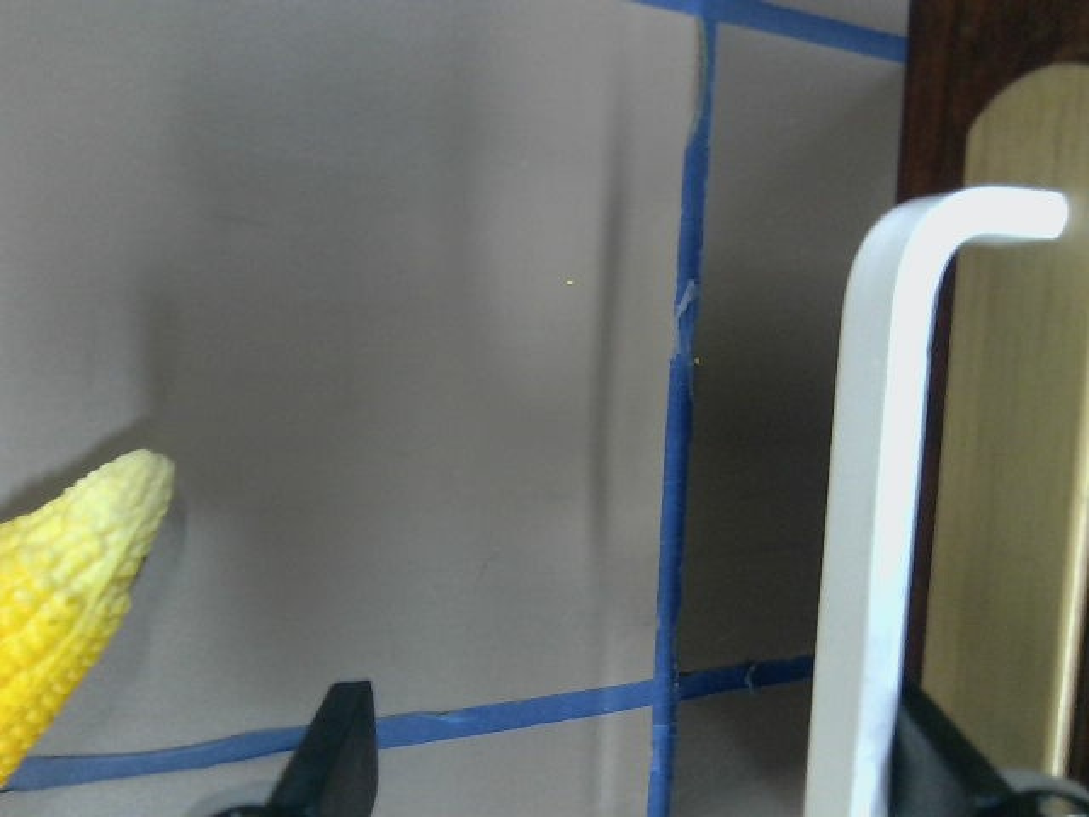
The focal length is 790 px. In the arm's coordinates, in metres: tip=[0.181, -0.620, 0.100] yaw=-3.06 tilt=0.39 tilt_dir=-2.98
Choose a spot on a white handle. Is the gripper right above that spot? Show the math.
White handle: at (902, 259)
Spot straight below the gripper: (468, 564)
Error right in the picture ≈ 0.035 m
Error up in the picture ≈ 0.083 m
Picture right, in the arm's axes = (cos(yaw), sin(yaw)) = (cos(-3.06), sin(-3.06)) = (-0.997, -0.082)
Picture up, in the arm's axes = (-sin(yaw), cos(yaw)) = (0.082, -0.997)
Move = error right × picture right + error up × picture up = 0.035 × (-0.997, -0.082) + 0.083 × (0.082, -0.997) = (-0.028, -0.086) m
Target = tip + move = (0.181, -0.620) + (-0.028, -0.086) = (0.153, -0.706) m
Distance to move = √((-0.028)² + (-0.086)²) = 0.090 m
Lined up (within 0.02 m)? 0.090 ≥ 0.02, so no
